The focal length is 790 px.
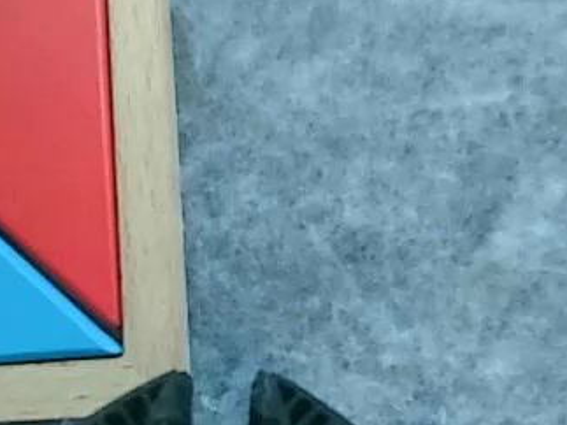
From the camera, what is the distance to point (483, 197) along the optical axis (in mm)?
142

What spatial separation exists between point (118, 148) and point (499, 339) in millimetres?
74

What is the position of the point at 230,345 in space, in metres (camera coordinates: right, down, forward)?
(-0.009, 0.024, 0.140)

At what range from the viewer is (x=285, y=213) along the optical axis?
14.3 centimetres

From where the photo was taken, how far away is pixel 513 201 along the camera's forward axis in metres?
0.14

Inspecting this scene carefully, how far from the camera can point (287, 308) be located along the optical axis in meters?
0.14

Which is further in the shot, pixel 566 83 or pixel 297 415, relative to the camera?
pixel 566 83

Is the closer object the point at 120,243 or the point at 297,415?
the point at 297,415

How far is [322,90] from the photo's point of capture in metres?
0.15

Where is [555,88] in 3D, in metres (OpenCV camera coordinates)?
(0.048, -0.022, 0.144)

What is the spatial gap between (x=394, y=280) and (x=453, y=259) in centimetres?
1.1

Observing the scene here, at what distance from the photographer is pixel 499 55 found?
5.73 inches

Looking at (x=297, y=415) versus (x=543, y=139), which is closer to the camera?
(x=297, y=415)

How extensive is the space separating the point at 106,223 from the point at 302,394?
46 millimetres

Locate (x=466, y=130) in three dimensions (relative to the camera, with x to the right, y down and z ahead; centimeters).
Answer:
(3.2, -1.4, 14.4)

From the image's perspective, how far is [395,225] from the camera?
0.466 feet

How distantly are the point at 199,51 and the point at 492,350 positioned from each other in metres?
0.08

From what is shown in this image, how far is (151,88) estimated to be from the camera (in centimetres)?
14.0

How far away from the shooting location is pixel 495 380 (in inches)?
5.38

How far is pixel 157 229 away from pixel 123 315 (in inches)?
0.63

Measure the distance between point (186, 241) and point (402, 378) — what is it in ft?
0.15
